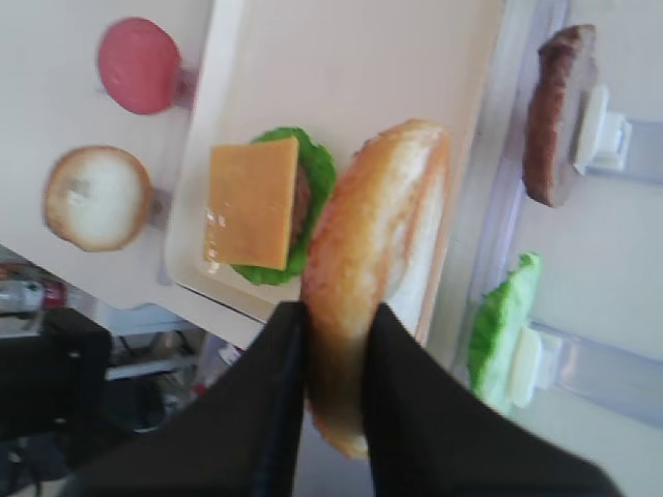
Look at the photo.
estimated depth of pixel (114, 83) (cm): 42.0
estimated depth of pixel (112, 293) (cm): 53.4
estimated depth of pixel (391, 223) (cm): 11.0
